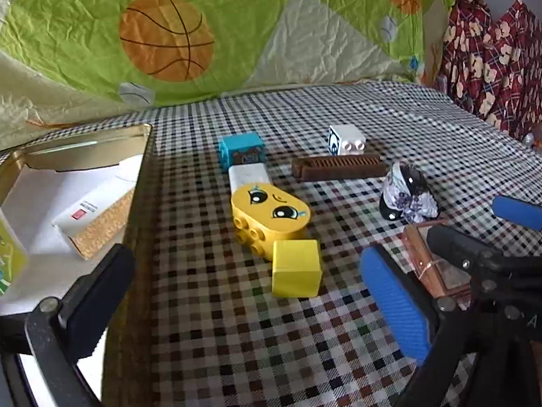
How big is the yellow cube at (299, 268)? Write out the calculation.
Real size: about 2.7 cm
Opposite edges: (272, 267), (321, 269)
Apparent size = sqrt((321 - 272)^2 + (269 - 267)^2) = 49 px
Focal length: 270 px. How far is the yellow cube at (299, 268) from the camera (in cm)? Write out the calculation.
Distance = focal length * real size / apparent size = 270 * 2.7 / 49 = 14.9 cm
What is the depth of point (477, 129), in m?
0.362
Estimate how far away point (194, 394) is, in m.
0.103
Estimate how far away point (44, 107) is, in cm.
38.5
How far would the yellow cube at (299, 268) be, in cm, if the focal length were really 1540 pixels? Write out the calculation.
Distance = focal length * real size / apparent size = 1540 * 2.7 / 49 = 84.9 cm
